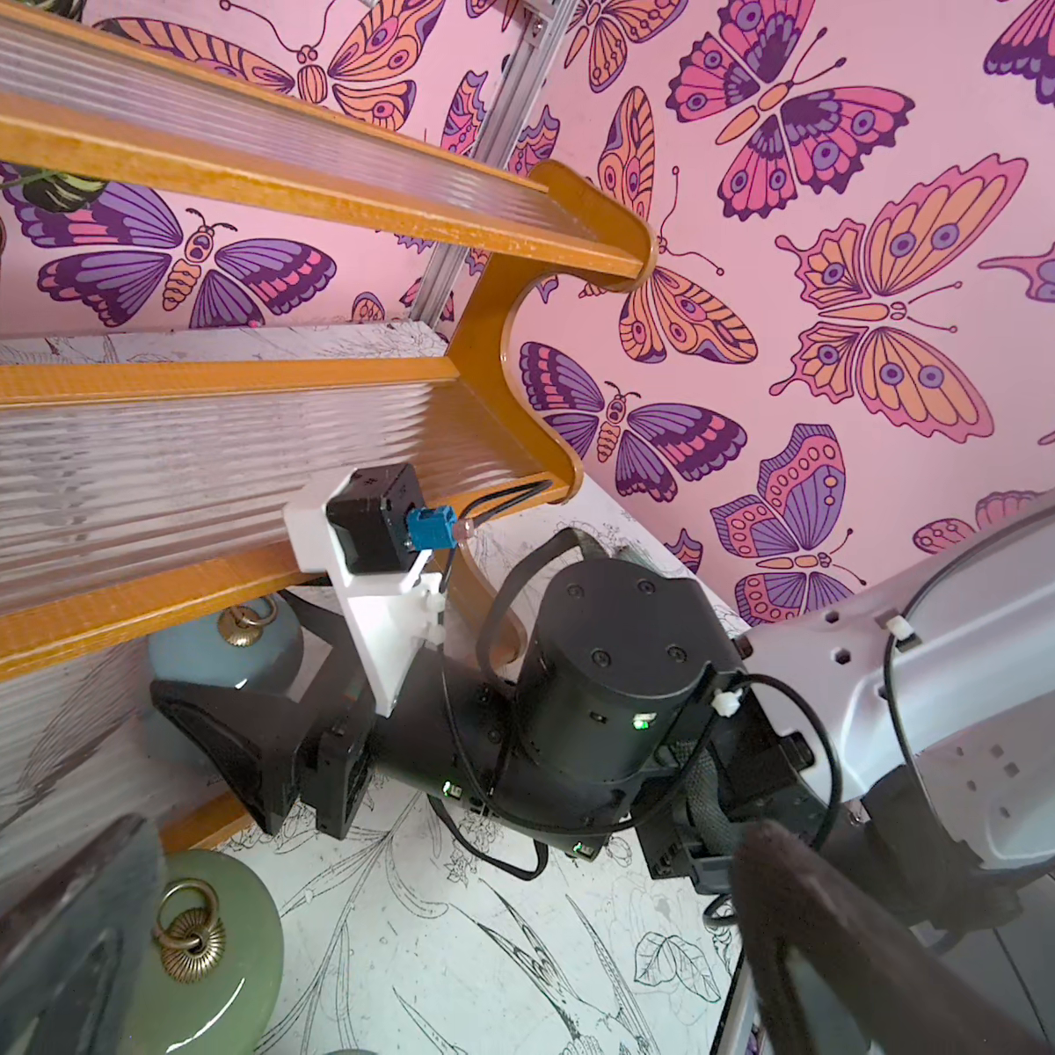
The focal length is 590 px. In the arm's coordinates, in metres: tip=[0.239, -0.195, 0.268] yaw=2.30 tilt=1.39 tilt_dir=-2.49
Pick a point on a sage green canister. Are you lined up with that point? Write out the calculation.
Sage green canister: pixel (217, 942)
Where the gripper would land if lowered straight down: (284, 1039)
Error right in the picture: about -0.019 m
Error up in the picture: about 0.036 m
Picture right, in the arm's axes = (cos(yaw), sin(yaw)) = (cos(2.30), sin(2.30)) = (-0.666, 0.746)
Picture up, in the arm's axes = (-sin(yaw), cos(yaw)) = (-0.746, -0.666)
Move = error right * picture right + error up * picture up = -0.019 * (-0.666, 0.746) + 0.036 * (-0.746, -0.666) = (-0.014, -0.038) m
Goal = tip + move = (0.239, -0.195) + (-0.014, -0.038) = (0.225, -0.233) m
Length of the move = sqrt((-0.014)^2 + (-0.038)^2) = 0.040 m
Lined up (within 0.02 m)? 0.040 >= 0.02, so no
